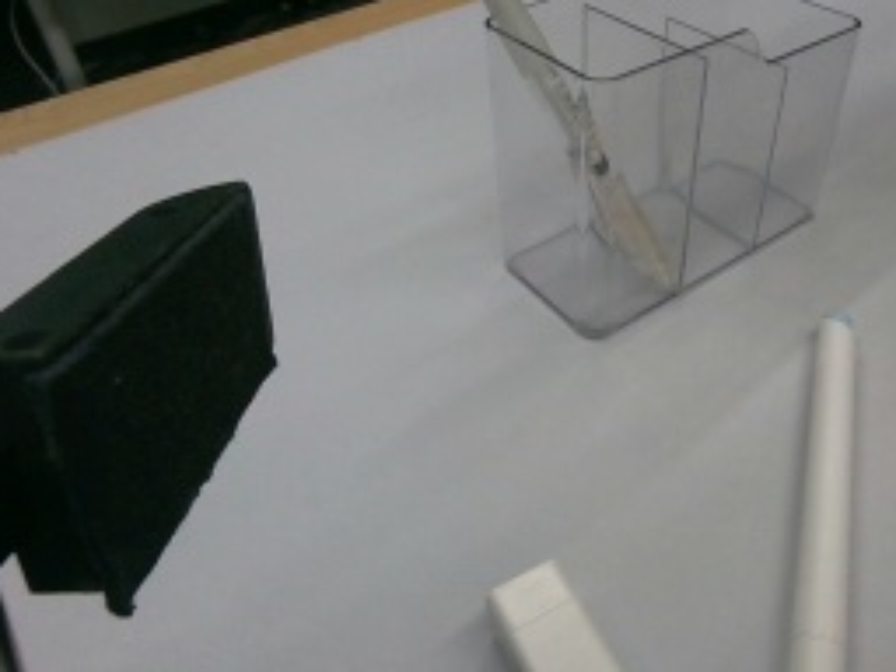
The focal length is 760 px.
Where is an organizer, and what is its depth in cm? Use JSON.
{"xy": [701, 61], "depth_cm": 22.9}
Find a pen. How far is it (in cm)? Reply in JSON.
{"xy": [624, 225], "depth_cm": 25.1}
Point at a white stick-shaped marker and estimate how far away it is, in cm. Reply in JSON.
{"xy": [820, 600], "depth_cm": 18.8}
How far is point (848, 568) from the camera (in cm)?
19.9
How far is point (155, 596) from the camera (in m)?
0.204
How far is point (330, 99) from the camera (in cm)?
42.8
